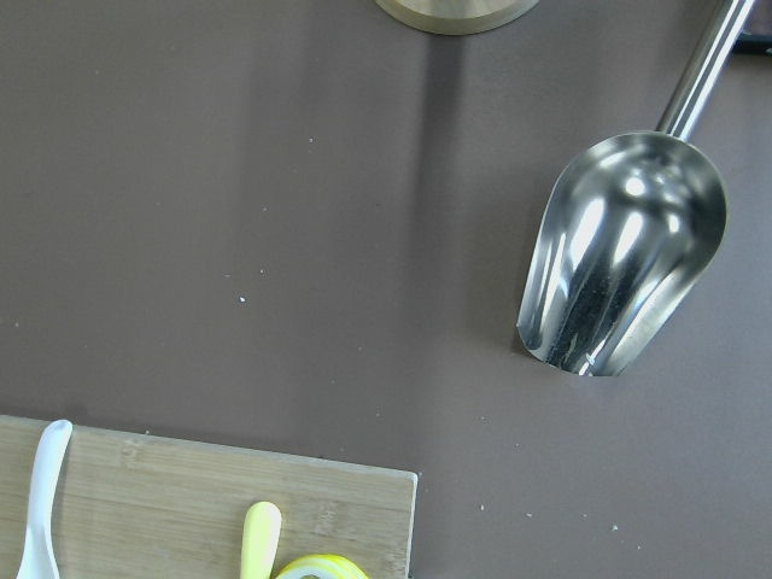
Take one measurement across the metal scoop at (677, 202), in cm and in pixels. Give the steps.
Real span: about 8.7 cm
Edge pixels: (595, 145), (723, 234)
Span in the image = sqrt((723 - 595)^2 + (234 - 145)^2) = 156 px
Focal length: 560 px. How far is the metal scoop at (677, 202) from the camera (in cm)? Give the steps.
Distance from the camera = focal length * real span / span in the image = 560 * 8.7 / 156 = 31.2 cm
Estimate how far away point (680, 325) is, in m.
0.348
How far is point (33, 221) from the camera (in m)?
0.401
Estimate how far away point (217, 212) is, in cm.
38.6
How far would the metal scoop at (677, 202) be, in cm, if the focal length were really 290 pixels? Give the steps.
Distance from the camera = focal length * real span / span in the image = 290 * 8.7 / 156 = 16.2 cm
